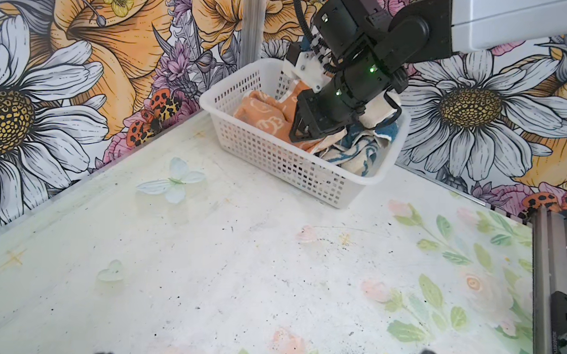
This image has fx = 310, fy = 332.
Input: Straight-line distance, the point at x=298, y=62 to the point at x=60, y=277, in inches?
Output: 17.8in
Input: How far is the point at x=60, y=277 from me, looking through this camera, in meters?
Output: 0.390m
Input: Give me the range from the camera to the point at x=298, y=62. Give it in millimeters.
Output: 503mm
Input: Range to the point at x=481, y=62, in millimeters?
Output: 600mm
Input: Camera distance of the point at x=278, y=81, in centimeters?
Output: 72.8cm
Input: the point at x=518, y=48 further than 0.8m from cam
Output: no
